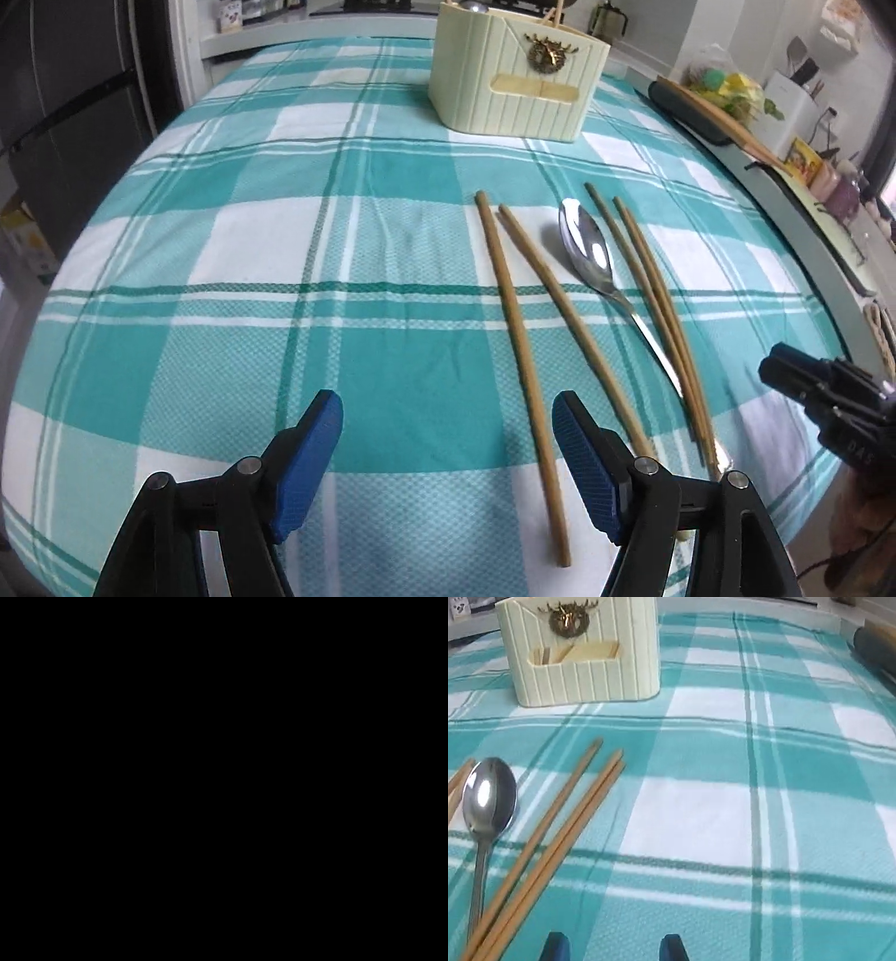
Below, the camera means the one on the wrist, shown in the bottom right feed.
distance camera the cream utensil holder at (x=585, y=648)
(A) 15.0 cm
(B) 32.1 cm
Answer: B
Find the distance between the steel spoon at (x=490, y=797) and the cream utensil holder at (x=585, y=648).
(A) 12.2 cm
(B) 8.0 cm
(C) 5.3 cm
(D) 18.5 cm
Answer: D
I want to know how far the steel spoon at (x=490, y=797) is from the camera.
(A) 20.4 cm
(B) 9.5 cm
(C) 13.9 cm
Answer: A
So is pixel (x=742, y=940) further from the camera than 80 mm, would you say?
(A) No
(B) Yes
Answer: B
